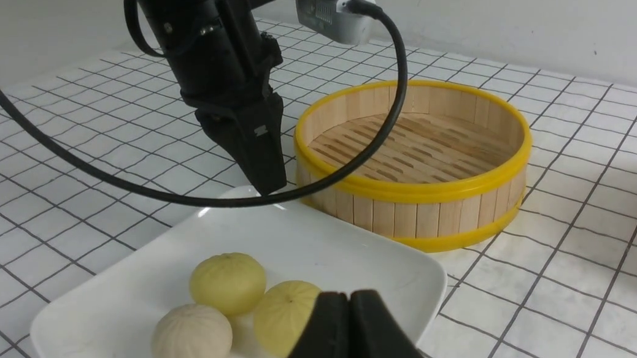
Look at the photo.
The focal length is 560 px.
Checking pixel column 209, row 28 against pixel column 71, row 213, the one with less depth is pixel column 209, row 28.
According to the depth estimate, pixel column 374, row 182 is forty-five centimetres from the camera.
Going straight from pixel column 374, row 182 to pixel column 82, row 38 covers seventy-nine centimetres.
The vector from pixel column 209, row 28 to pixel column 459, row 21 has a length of fifty-nine centimetres.
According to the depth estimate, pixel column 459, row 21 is eighty-two centimetres from the camera.
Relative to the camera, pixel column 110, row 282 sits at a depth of forty-four centimetres.
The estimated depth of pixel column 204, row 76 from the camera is thirty-five centimetres.
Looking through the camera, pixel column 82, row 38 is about one hundred two centimetres away.
